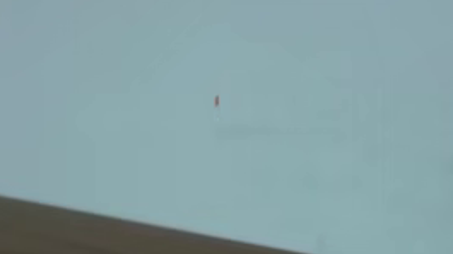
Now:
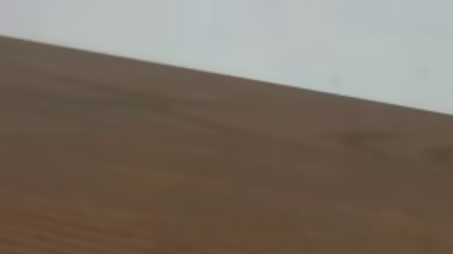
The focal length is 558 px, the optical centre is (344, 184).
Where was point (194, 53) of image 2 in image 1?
[190, 218]
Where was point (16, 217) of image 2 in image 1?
out of view
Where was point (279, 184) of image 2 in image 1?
out of view
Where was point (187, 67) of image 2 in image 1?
[183, 229]
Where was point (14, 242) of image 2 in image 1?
out of view
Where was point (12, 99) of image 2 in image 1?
out of view
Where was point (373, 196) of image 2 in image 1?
out of view
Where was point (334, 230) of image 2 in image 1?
out of view
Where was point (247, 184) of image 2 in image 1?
out of view
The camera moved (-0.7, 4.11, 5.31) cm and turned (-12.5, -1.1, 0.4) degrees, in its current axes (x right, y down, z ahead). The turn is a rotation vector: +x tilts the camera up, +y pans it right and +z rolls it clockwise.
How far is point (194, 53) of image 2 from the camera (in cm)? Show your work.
In image 1: (190, 218)
Lens distortion: small
Corrected for the turn = (190, 218) rotated by (12.5, 1.1, -0.4) degrees = (200, 97)
Shift in y = 97 - 53 = 44 px
Pixels from centre = 97 - 184 = -87 px
Depth = (focal length * move down - pixels from centre * move ahead) / shift = (558 * 4.11 - (-87) * 5.31) / 44 = (2293.38 - (-461.97)) / 44 = 2755.35 / 44 = 62.6 cm
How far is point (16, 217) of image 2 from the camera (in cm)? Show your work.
In image 1: out of view, so can't triangulate
Depth: about 37.3 cm
